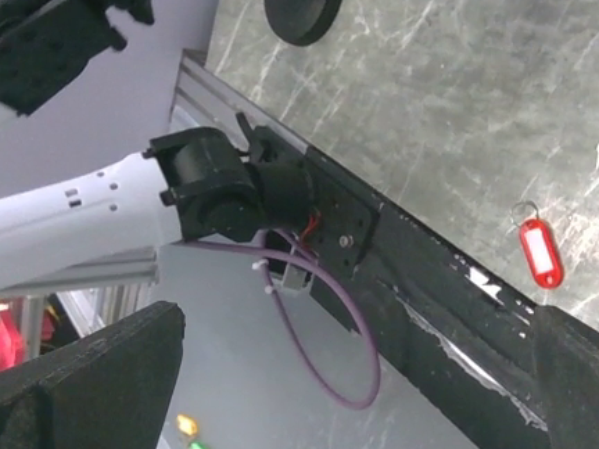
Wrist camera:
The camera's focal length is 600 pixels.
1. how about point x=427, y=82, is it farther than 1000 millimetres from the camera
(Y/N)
N
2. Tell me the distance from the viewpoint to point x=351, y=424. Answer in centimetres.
55.1
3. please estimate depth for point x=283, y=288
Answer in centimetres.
62.8
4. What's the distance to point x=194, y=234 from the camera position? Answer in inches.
20.0
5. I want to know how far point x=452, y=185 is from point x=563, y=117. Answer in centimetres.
10.2
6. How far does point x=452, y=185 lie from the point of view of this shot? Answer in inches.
17.8
